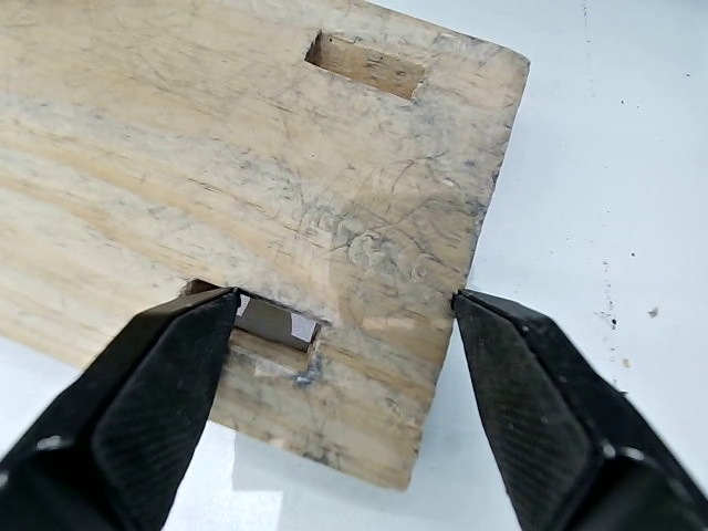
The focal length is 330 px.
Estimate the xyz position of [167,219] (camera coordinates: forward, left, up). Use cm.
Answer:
(9.9, 5.5, 1.9)

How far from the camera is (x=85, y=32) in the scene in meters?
0.116

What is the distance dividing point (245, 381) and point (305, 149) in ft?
0.236

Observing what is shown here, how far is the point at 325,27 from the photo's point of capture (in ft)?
0.389

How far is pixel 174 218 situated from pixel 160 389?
0.055 metres

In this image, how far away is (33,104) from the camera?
108 millimetres

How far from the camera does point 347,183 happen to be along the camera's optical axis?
0.342ft

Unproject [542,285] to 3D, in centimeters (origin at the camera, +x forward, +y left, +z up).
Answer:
(12.3, -6.9, -0.1)

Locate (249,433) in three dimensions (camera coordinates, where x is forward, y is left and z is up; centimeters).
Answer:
(8.6, 2.7, -3.8)

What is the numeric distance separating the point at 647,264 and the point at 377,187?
11.1cm

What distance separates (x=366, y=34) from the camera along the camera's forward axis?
0.388 ft

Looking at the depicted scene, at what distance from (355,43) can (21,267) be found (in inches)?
4.97

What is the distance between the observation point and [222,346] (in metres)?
0.088

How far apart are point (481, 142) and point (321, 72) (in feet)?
0.193

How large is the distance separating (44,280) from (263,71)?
9.3 cm

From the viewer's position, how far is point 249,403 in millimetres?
87

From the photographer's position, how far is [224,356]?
0.295 ft

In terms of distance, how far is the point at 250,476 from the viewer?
9.9cm
